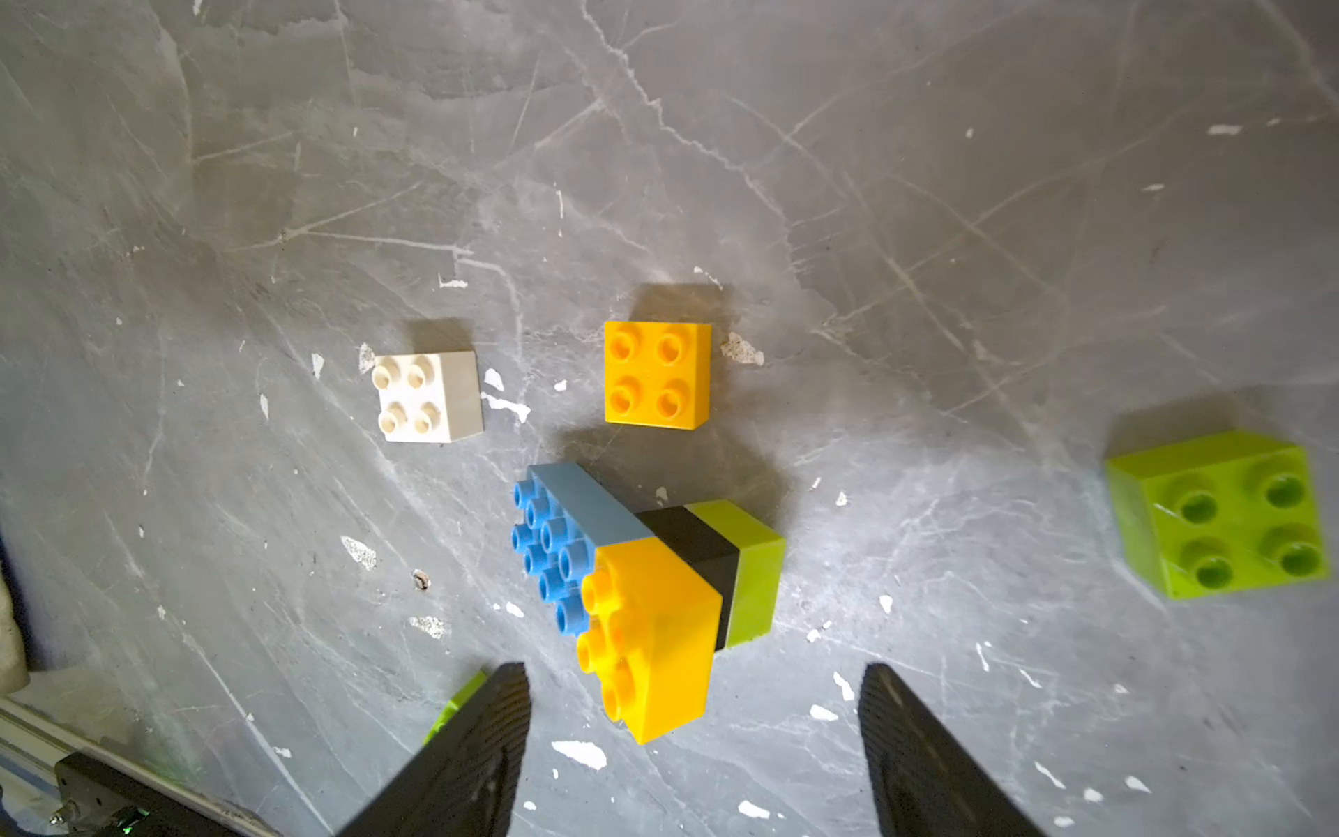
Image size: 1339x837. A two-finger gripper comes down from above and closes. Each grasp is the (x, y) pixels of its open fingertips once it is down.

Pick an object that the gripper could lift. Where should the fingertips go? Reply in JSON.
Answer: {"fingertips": [[596, 368], [740, 375]]}

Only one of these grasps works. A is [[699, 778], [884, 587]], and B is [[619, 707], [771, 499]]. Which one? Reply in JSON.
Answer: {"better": "B", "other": "misses"}

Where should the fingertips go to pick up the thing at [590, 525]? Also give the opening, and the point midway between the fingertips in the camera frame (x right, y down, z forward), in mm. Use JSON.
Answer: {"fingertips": [[599, 691], [681, 459]], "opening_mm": 80, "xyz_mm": [-15, 46, 143]}

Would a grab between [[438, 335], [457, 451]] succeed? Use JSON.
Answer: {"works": true}

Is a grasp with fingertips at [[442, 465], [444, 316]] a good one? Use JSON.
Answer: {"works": true}

